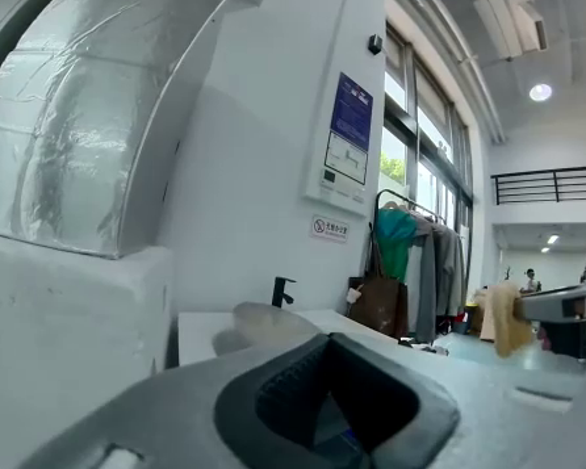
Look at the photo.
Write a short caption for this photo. Gripper view of a bright white room
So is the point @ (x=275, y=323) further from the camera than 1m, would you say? No
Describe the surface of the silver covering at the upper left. Shiny and wrinkled, like foil
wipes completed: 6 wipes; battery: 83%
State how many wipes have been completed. 6 wipes have been completed.
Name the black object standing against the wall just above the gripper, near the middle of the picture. A black faucet
